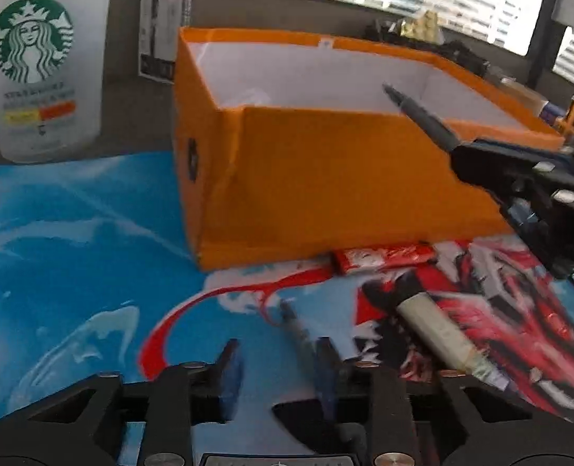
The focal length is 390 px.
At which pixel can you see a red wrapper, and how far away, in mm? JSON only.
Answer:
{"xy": [383, 256], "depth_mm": 251}

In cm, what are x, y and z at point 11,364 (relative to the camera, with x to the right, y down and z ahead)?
(-14.1, 6.5, 15.6)

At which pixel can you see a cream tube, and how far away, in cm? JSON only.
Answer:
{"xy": [443, 334], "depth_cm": 20.7}

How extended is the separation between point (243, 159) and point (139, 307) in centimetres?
9.8

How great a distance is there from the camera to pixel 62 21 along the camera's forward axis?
233mm

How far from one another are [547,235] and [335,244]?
146 mm

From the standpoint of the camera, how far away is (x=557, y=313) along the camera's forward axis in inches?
9.87

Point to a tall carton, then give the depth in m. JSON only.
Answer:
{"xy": [167, 21], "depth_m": 0.420}

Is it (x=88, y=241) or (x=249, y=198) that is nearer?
(x=249, y=198)

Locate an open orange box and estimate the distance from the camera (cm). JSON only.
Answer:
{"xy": [333, 173], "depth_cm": 20.8}

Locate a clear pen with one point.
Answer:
(296,331)

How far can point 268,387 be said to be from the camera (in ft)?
0.587

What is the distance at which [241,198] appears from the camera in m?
0.203

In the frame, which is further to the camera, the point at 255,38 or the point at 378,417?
the point at 255,38

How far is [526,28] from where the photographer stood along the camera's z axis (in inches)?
23.33

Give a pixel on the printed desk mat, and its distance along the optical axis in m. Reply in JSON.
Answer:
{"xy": [17, 257], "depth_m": 0.210}

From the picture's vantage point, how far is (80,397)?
77mm

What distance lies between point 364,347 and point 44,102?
0.997 feet

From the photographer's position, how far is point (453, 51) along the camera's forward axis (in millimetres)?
551

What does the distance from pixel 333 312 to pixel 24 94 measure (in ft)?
0.950

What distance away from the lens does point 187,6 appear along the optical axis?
0.407 metres

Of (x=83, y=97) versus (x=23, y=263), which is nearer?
(x=23, y=263)

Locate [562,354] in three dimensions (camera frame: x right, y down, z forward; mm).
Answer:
(196, 83, 218)
